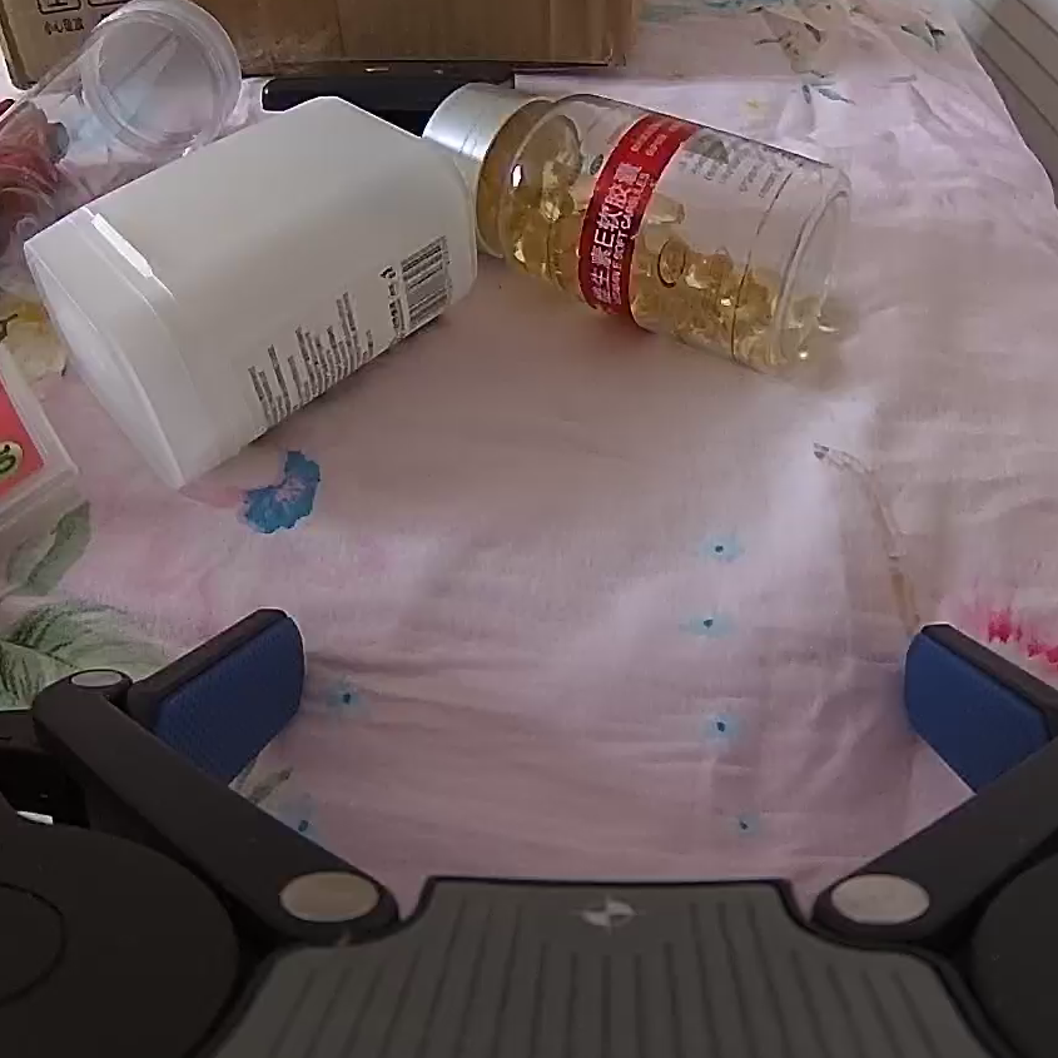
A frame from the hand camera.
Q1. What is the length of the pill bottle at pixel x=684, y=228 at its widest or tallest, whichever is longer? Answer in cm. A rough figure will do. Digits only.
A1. 9

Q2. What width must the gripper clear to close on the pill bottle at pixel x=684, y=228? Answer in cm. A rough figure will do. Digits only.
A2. 4

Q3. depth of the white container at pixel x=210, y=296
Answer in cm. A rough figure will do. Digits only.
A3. 16

